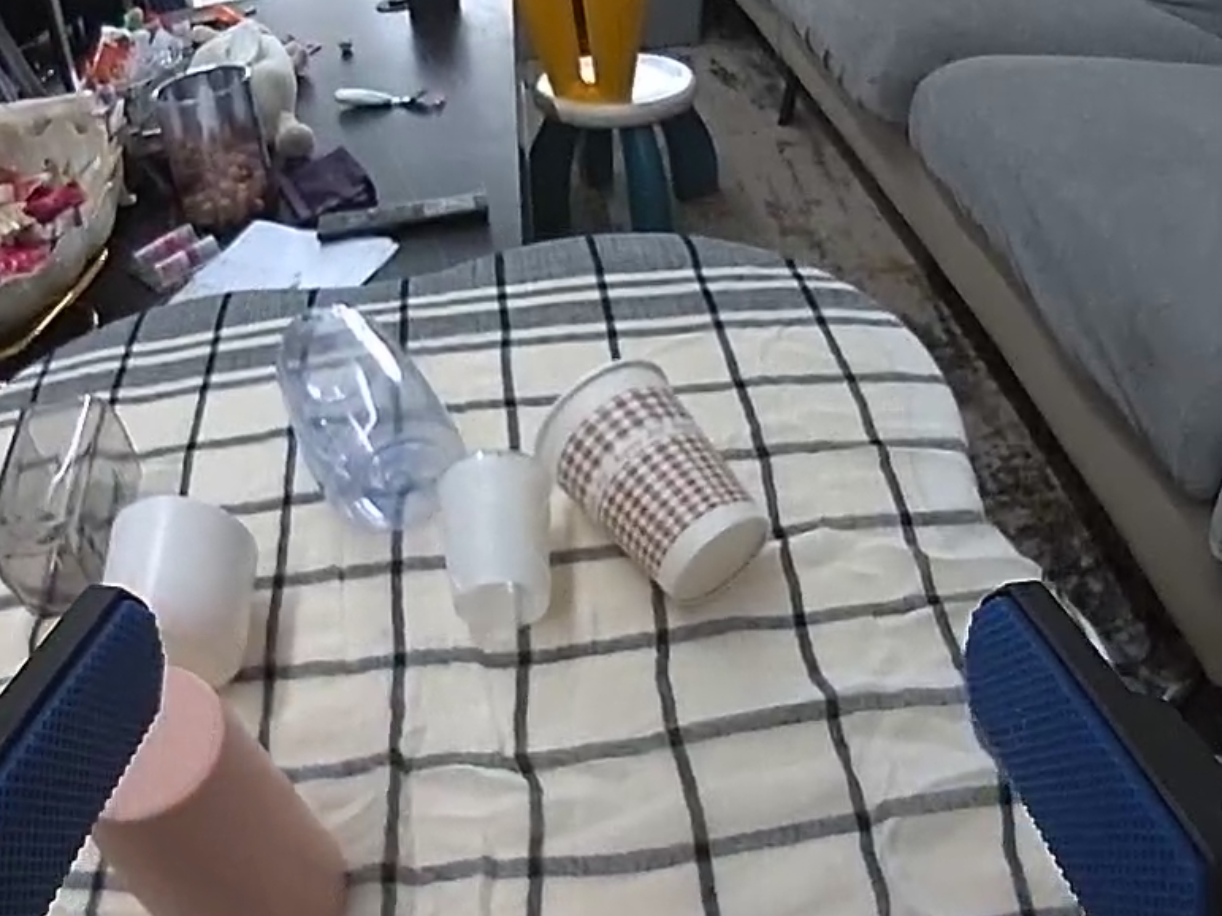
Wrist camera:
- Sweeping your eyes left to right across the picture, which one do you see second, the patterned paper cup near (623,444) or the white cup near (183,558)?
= the patterned paper cup
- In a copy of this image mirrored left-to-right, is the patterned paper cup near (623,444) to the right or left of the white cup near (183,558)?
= left
